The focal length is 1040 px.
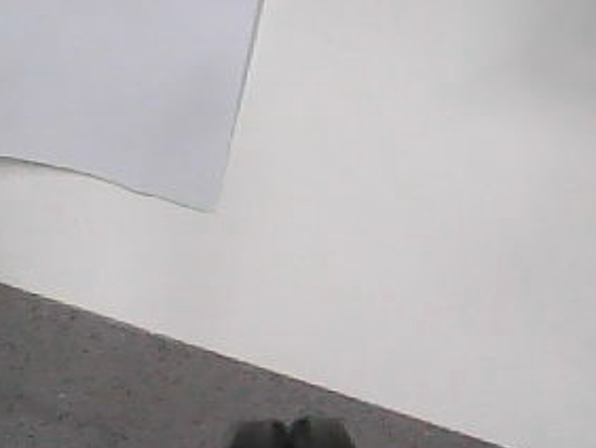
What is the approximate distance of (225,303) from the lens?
2.327ft

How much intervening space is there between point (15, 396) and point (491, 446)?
31.2 cm

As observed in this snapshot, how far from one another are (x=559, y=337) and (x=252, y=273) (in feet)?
0.653

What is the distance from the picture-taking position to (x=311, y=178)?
2.106 feet

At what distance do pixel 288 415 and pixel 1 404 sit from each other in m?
0.184

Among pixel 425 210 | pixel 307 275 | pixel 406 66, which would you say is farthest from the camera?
pixel 307 275

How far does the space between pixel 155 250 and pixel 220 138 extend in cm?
10.5

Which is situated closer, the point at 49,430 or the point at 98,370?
the point at 49,430

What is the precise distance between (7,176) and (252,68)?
20.1cm

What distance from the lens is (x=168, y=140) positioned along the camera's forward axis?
0.653m

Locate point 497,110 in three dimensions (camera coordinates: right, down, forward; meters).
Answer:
(0.112, -0.063, 0.585)

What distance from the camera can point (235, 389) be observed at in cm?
70.2

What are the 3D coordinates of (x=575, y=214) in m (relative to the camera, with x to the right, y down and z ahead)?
(0.160, -0.005, 0.602)

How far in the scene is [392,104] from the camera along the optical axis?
0.602 m

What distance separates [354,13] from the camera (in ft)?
1.910

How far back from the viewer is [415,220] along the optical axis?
634mm

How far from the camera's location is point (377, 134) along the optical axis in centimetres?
61.3

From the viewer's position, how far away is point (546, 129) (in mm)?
582

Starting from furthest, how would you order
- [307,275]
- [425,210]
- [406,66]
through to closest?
[307,275]
[425,210]
[406,66]

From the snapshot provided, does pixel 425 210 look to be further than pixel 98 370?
No

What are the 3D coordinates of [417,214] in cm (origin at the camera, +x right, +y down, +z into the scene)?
(7.3, -0.6, 63.2)

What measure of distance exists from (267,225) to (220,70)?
107 millimetres

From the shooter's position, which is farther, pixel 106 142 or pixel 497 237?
pixel 106 142
